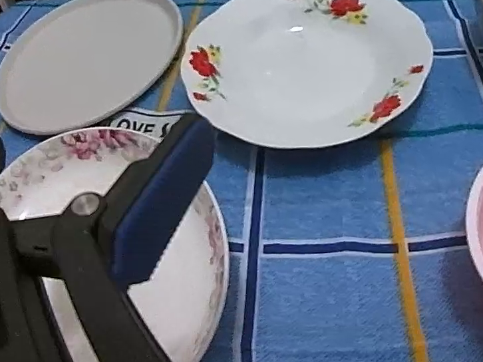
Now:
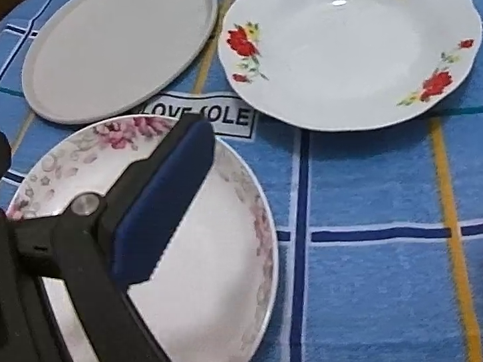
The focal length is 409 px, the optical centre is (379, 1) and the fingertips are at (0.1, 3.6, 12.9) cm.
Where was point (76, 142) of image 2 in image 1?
[44, 150]
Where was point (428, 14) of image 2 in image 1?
[383, 41]
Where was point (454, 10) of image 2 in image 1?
[407, 38]
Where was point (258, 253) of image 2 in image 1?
[212, 261]
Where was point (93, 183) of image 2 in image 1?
[64, 189]
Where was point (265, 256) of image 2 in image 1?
[217, 264]
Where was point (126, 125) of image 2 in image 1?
[92, 137]
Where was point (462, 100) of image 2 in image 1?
[413, 123]
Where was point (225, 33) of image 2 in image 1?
[188, 54]
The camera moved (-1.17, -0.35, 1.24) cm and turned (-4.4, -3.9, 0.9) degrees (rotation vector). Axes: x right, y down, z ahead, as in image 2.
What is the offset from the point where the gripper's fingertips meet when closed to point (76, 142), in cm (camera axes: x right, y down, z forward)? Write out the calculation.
Match in image 1: (44, 150)
Lens distortion: too large to triangulate
Estimated depth ≈ 18.9 cm
Right of the camera ≈ -18.7 cm
Down from the camera ≈ 8.6 cm
From the fingertips = (right, down, depth) - fingertips = (-18.7, 8.6, 18.9) - (0.1, 3.6, 12.9) = (-18.8, 5.0, 6.0) cm
Is that point where the fingertips would close? no
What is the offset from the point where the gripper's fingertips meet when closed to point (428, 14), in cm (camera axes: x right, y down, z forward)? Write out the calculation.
Match in image 1: (383, 41)
Lens distortion: small
Corrected for the turn = (383, 41) rotated by (4.4, 3.9, -0.9) degrees = (411, 9)
Shift in x = 411 - 428 = -17 px
Pixels from centre = 411 - 379 = 32 px
Depth = (focal length * move right - pixels from centre * move ahead) / shift = (409 * (-1.17) - 32 * 1.24) / (-17) = (-478.53 - 39.68) / (-17) = -518.21 / (-17) = 30.5 cm
Right of the camera = (x - centre x) * depth / focal length = (428 - 379) * 30.5 / 409 = 3.7 cm
Down from the camera = (y - centre y) * depth / focal length = (14 - 1) * 30.5 / 409 = 1.0 cm
From the fingertips = (right, down, depth) - fingertips = (3.7, 1.0, 30.5) - (0.1, 3.6, 12.9) = (3.6, -2.6, 17.6) cm
Is that point where the fingertips would close? no
